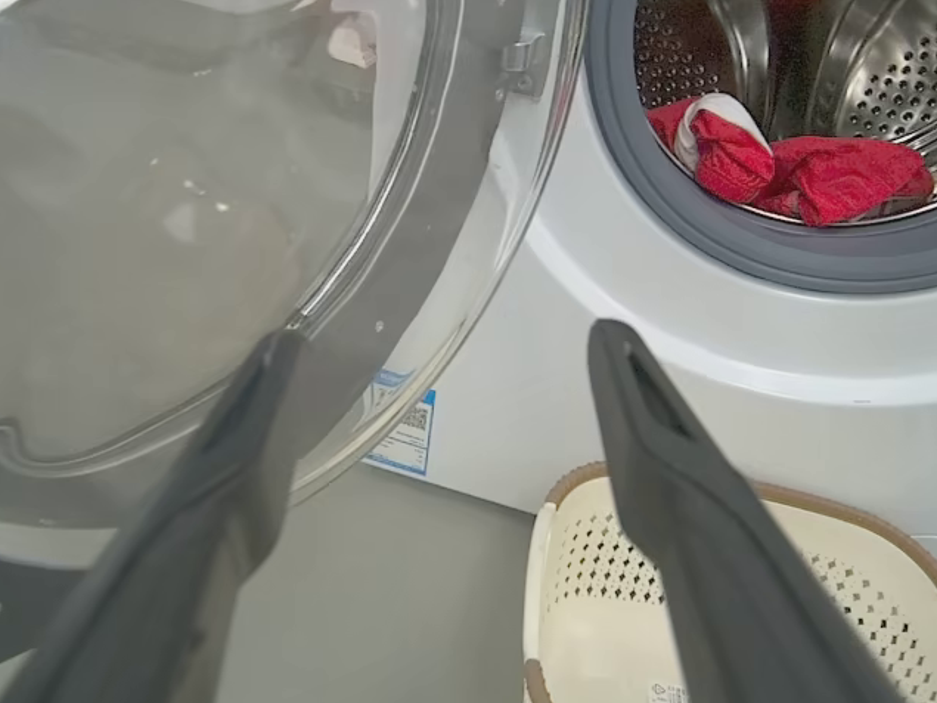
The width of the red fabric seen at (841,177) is 6 centimetres.
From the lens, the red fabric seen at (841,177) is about 50 centimetres away.
